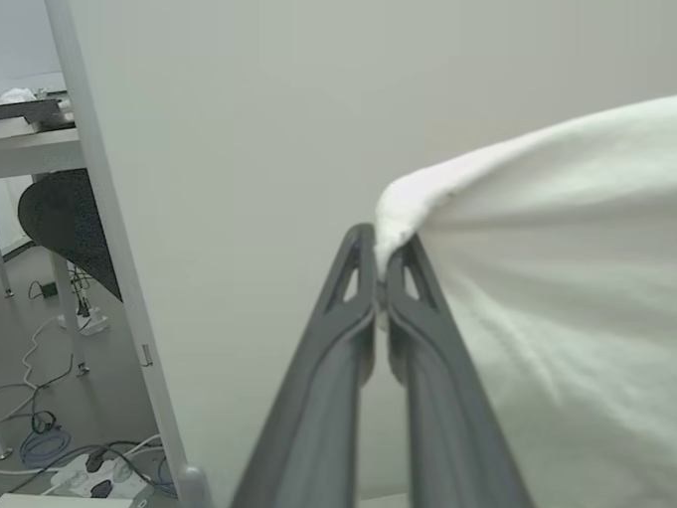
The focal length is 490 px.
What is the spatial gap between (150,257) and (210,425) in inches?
10.63

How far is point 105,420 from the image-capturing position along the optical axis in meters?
1.346

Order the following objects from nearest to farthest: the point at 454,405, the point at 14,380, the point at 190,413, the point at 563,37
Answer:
the point at 454,405
the point at 563,37
the point at 190,413
the point at 14,380

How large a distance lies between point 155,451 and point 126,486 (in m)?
0.121

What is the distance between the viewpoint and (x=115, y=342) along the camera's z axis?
5.750 ft

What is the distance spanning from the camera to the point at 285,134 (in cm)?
58.3

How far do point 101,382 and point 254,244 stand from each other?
3.784 ft

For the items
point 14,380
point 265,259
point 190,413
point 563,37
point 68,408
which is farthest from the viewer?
point 14,380

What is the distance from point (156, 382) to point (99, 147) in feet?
1.105

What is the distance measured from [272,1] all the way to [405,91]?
184 millimetres

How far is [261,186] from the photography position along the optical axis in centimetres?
60.7

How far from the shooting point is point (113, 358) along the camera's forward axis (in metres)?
1.653

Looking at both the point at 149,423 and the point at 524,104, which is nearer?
the point at 524,104

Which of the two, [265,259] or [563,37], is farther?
[265,259]

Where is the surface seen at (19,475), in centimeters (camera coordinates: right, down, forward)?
(-73.4, 51.0, 117.2)

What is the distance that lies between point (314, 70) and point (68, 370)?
146.2cm

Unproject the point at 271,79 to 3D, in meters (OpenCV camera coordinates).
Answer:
(-0.079, -0.208, 0.559)

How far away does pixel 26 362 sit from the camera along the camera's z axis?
5.611ft

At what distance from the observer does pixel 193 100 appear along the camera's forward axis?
0.571m

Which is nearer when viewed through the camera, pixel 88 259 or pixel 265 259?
pixel 265 259

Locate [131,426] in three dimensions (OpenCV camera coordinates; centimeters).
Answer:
(-53.0, 44.2, 130.6)

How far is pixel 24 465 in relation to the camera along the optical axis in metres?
1.202

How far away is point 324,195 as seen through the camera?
609mm
